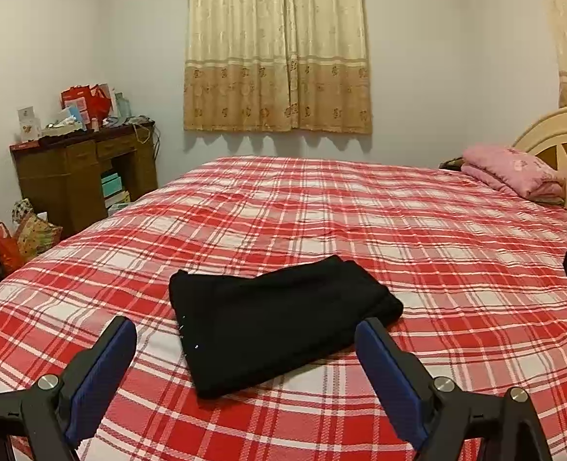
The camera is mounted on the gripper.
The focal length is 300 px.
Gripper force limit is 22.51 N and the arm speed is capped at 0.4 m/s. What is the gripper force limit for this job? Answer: 22.51 N
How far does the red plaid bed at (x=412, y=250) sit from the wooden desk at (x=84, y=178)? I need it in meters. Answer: 1.83 meters
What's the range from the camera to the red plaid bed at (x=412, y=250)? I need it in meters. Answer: 0.58 meters
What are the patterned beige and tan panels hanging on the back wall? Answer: Curtains
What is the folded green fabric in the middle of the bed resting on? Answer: The fabric is black; it's on a plaid sheet.
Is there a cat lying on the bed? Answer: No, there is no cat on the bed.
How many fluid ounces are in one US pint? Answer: There are 16 US fluid ounces in one US pint.
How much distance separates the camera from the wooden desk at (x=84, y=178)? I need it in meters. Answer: 1.56 meters
